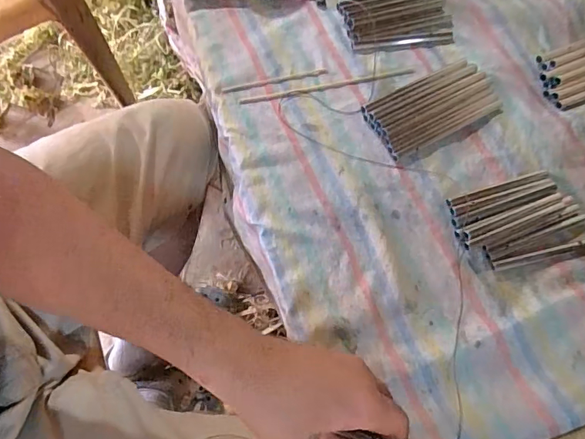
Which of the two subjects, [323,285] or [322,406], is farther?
[323,285]

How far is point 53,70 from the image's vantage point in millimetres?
1140

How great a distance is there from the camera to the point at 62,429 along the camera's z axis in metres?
0.381

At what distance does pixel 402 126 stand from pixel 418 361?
0.227m

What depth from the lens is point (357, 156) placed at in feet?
1.471

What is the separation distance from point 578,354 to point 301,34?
1.355ft

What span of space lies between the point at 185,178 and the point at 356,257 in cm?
22.7

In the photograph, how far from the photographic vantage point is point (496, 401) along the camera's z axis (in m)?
0.353

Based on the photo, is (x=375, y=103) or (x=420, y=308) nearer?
(x=420, y=308)

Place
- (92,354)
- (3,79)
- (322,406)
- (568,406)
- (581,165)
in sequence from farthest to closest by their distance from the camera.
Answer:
1. (3,79)
2. (92,354)
3. (581,165)
4. (568,406)
5. (322,406)

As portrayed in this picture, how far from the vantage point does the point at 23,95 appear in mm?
1074

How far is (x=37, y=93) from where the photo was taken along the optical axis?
1.083 metres

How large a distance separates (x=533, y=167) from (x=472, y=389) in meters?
0.218

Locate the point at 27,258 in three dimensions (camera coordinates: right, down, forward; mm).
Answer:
(-167, 25, 272)

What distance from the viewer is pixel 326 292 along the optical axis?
1.273ft

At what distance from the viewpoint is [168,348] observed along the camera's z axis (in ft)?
0.889

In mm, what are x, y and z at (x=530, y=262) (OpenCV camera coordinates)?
(207, 39, 403)

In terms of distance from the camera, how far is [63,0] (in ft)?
2.631

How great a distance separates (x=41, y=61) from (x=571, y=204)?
1.214 meters

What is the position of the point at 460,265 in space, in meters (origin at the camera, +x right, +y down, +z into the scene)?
(0.147, 0.041, 0.403)

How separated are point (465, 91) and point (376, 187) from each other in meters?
0.142

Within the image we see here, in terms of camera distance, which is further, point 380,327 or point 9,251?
point 380,327

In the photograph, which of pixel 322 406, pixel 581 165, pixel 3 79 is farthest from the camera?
pixel 3 79
